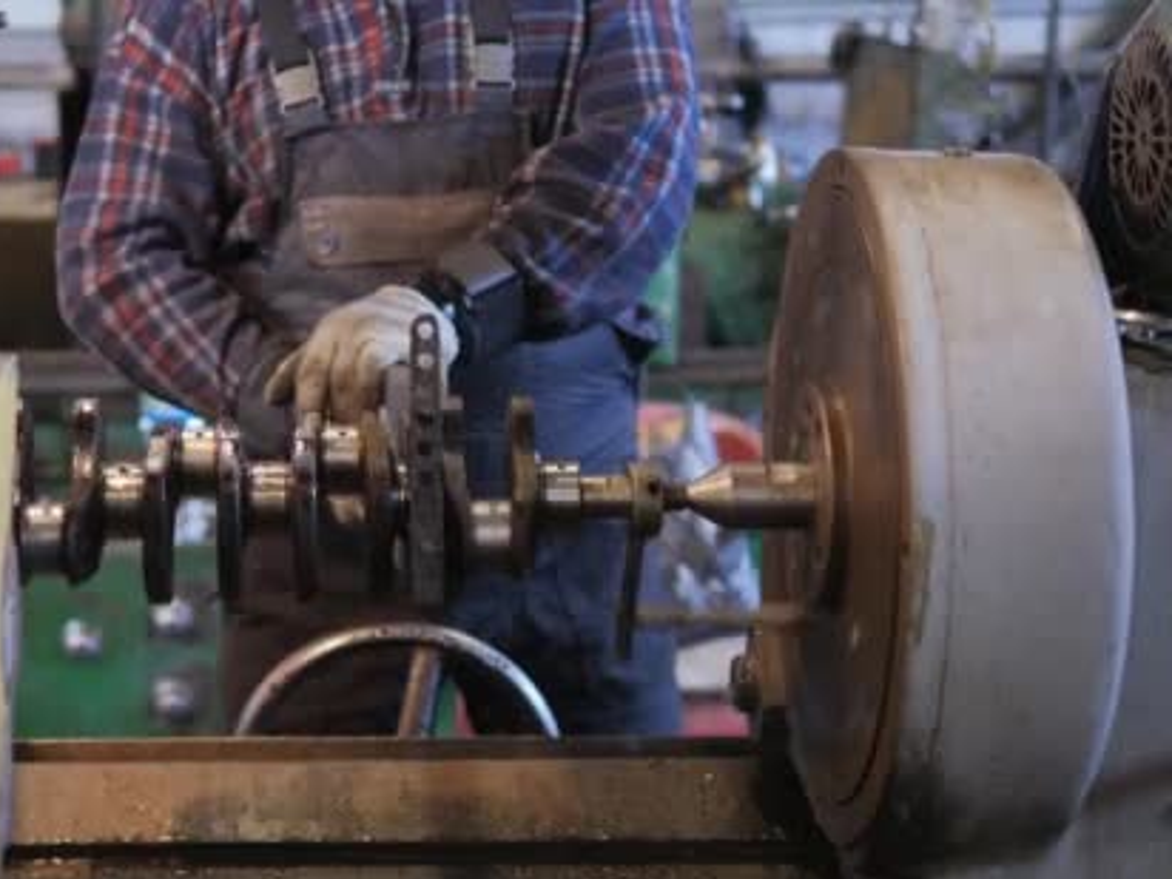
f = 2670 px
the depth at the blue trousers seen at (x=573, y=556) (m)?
2.63
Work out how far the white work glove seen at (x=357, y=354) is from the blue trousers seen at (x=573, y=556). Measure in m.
0.50
